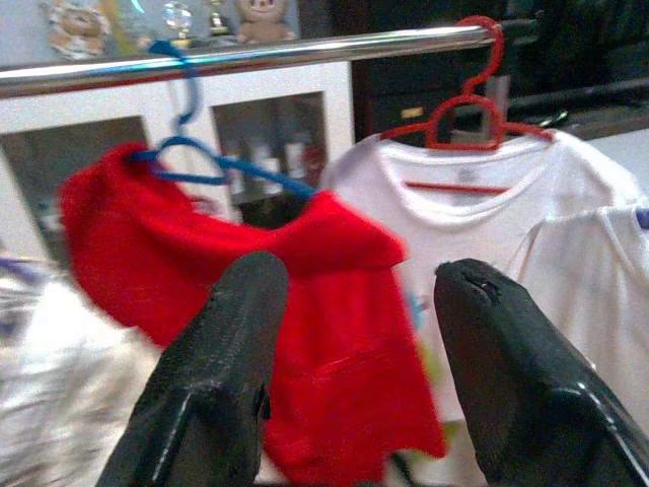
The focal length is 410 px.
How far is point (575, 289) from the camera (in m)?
0.472
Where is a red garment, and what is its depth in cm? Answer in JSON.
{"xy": [350, 393], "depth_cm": 36.0}
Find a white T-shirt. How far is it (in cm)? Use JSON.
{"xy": [560, 178], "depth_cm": 45.0}
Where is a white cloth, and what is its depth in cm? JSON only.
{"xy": [582, 264], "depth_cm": 46.1}
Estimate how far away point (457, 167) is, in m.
0.477
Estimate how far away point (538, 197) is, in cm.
46.1
